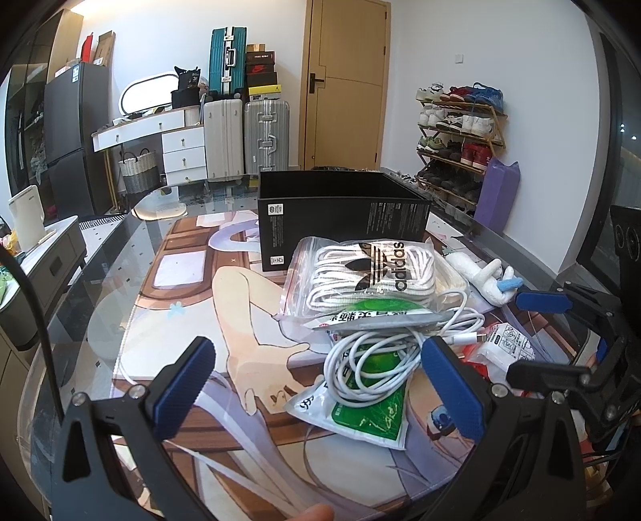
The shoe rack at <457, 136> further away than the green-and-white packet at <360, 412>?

Yep.

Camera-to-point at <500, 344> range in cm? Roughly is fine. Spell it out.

Fourteen centimetres.

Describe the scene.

A glass table with a large anime-style print on it holds a black box, bundled white cables and some plastic packets. Dark gripper arms with blue pads reach in from the lower edges. Behind the table are suitcases, a closed door, a shoe rack and white furniture.

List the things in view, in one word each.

Table, mat, box, cables, packets, grippers, door, suitcases, shoes, rack, mirror, drawers, refrigerator

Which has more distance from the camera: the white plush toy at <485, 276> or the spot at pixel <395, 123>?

The spot at pixel <395, 123>.

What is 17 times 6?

It's 102.

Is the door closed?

Yes, it's closed.

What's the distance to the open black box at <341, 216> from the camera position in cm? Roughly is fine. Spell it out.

Twenty-two centimetres.

